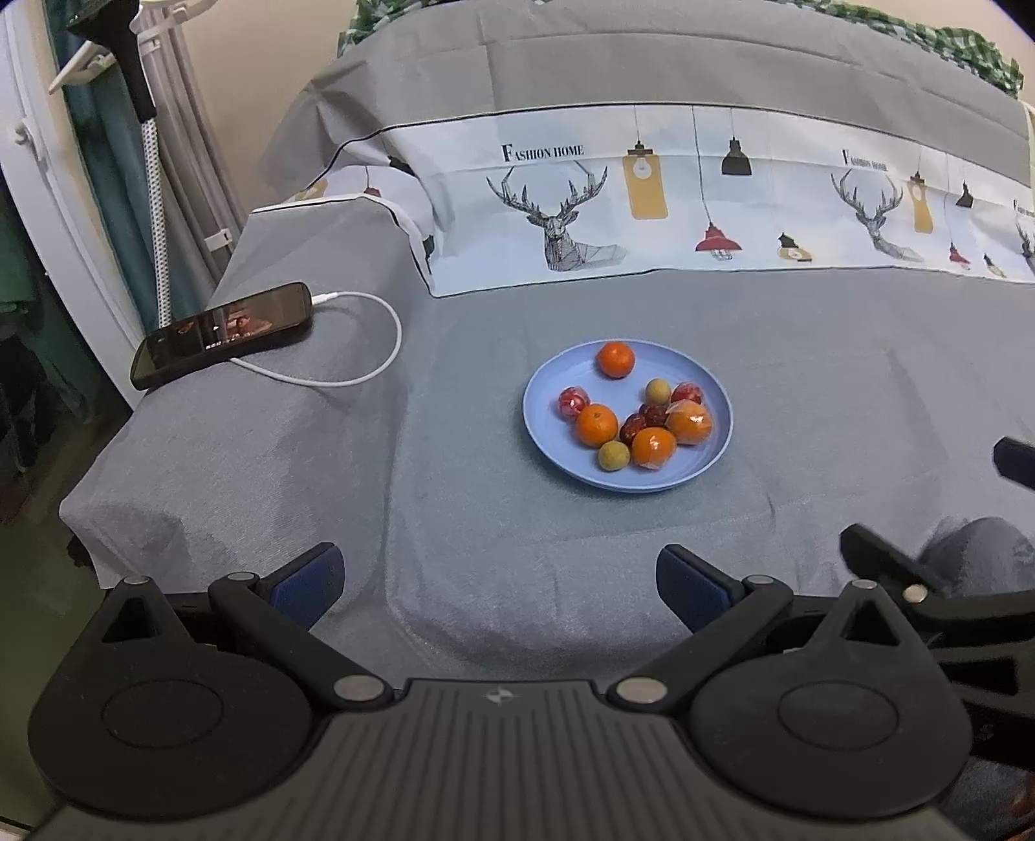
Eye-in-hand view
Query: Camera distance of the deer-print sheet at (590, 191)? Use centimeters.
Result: Roughly 66.8 cm.
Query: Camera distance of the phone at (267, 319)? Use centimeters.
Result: Roughly 33.4 cm.
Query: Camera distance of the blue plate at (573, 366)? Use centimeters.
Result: Roughly 48.9 cm.
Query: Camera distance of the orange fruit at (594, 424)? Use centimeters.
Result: Roughly 40.9 cm.
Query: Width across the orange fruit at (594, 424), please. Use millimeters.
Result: 38 mm or so.
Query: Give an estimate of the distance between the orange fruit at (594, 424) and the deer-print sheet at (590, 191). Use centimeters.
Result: About 45.0 cm, straight-line.
